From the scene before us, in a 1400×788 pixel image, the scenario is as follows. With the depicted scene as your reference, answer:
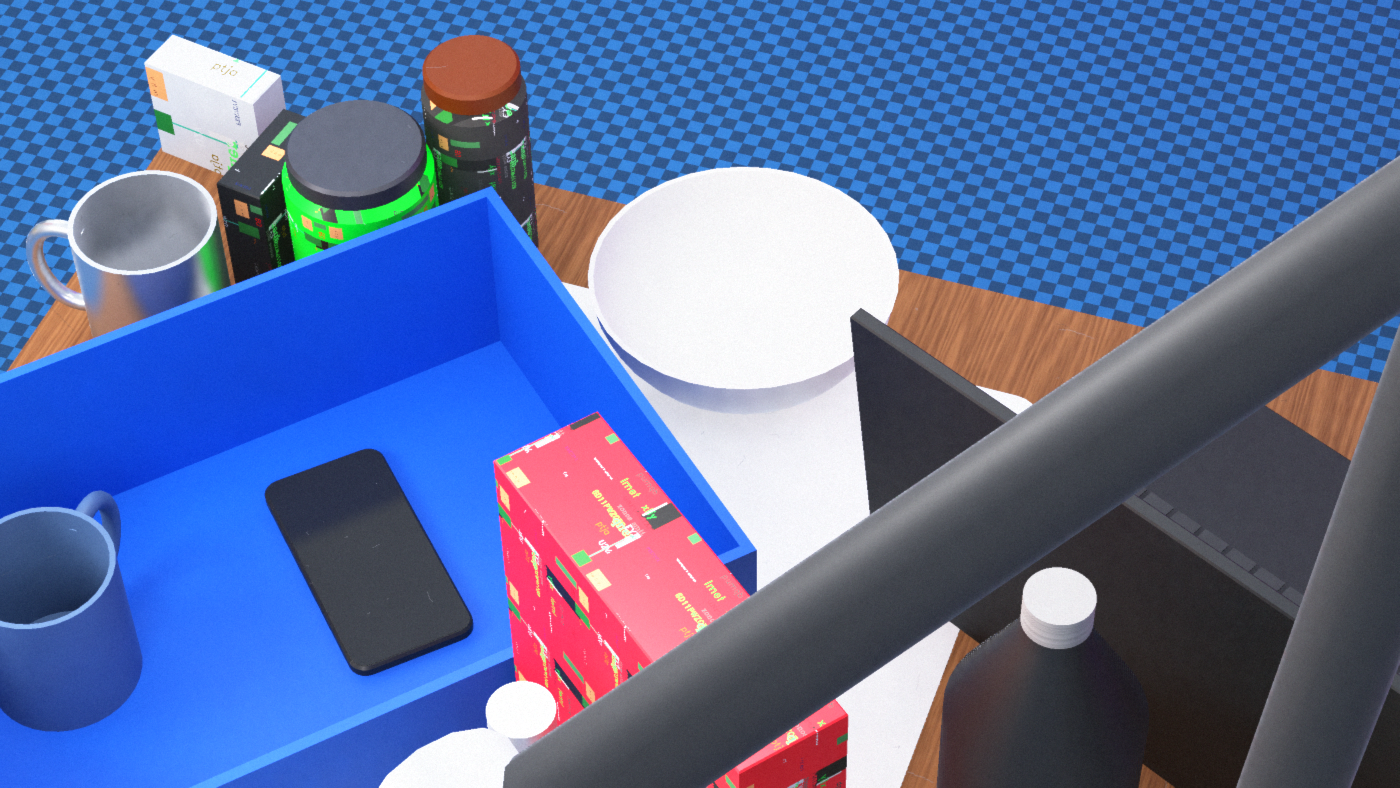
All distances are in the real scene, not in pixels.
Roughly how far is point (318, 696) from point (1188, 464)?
1.627 feet

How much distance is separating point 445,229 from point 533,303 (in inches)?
2.54

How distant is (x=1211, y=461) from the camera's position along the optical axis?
1639 mm

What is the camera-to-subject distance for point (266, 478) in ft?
5.422

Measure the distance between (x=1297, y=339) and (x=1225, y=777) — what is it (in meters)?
0.597

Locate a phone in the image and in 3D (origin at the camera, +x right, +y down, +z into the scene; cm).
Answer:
(368, 562), at (-18.0, 9.2, 160.0)

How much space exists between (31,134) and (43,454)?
1216 millimetres

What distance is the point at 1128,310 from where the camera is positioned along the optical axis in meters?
2.576

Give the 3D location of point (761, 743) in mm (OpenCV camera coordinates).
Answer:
(19, 106, 893)

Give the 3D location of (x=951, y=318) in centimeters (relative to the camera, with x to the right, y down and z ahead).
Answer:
(14.8, -4.5, 173.4)

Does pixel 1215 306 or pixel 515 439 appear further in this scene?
pixel 515 439

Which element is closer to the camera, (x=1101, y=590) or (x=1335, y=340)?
(x=1335, y=340)

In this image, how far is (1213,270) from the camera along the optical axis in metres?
2.607

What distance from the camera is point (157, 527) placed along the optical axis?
163.0 cm

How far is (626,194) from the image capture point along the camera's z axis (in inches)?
105.66

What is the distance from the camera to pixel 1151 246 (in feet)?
8.624

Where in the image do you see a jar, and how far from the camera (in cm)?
[480,124], 165.7 cm

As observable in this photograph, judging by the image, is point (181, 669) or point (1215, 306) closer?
point (1215, 306)

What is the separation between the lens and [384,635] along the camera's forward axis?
156.6 cm
